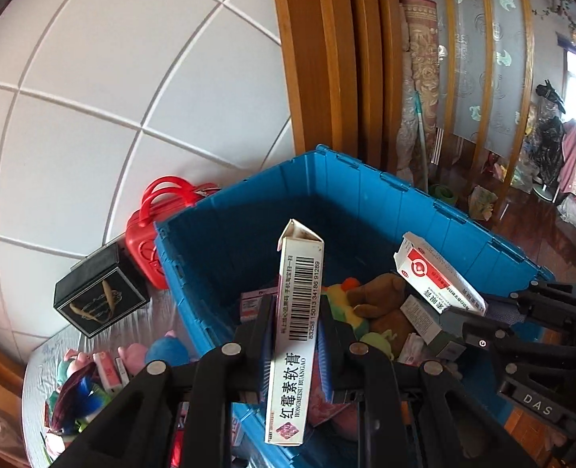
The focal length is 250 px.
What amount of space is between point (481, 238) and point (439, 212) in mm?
91

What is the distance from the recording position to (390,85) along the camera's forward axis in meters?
0.59

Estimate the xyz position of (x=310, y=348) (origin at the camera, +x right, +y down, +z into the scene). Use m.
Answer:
(0.010, 0.052, 0.103)

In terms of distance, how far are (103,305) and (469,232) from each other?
87.8 centimetres

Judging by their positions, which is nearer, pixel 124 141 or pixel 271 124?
pixel 124 141

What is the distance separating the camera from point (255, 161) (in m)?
0.73

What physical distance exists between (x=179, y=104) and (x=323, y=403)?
2.353 ft

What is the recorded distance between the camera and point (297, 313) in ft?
0.35

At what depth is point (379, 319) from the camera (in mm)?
445

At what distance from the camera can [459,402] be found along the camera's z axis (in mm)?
47

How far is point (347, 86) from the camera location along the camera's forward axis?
58.4cm

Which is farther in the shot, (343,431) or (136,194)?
(136,194)

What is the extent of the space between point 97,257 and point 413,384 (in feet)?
2.52

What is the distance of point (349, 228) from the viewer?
598 millimetres

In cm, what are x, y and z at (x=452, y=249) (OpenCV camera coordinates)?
(29.4, 2.7, 37.3)

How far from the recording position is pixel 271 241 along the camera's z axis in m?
0.55

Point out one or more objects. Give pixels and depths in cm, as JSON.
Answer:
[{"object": "black box", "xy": [101, 293], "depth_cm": 52.0}, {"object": "barcode", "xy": [295, 328], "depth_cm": 10.4}, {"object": "silvery worktop", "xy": [164, 313], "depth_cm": 61.7}, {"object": "blue container", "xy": [373, 193], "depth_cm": 48.7}, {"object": "red case", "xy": [149, 245], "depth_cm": 54.6}]
